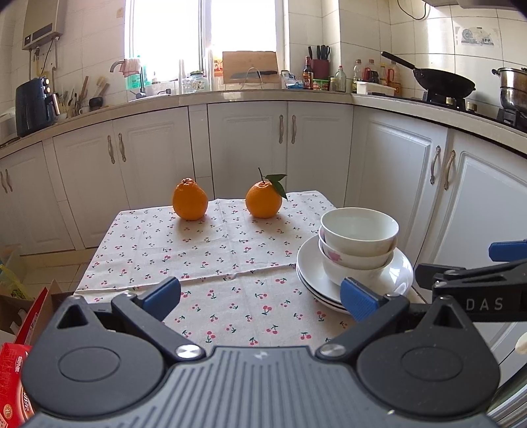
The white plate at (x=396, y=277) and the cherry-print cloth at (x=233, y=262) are 27.5 centimeters apart.
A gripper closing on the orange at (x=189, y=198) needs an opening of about 8.9 centimeters.
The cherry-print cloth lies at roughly 42.3 centimeters from the camera.
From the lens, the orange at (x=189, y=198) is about 51.7 centimeters away.
